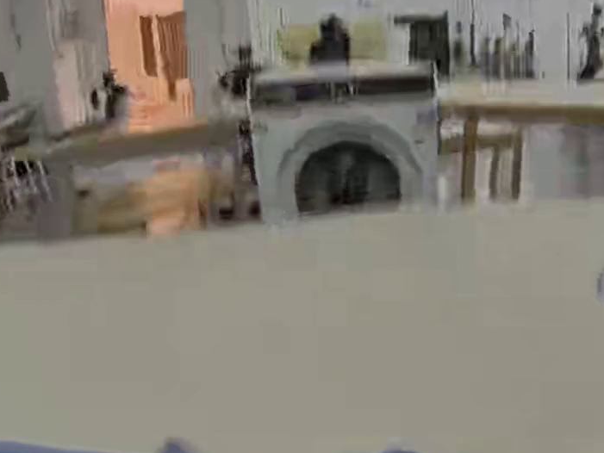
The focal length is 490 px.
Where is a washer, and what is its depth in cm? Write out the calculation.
Pixel: (341, 135)
Edges: (252, 147), (437, 130)
Span in pixels = √((437 − 252)² + (147 − 130)²) = 186 px
Physical span ≈ 58.2 cm
Distance = focal length × physical span ÷ span in pixels = 490 × 58.2 ÷ 186 = 153.3 cm
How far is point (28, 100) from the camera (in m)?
4.900
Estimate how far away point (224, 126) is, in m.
1.533
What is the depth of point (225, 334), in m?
0.644
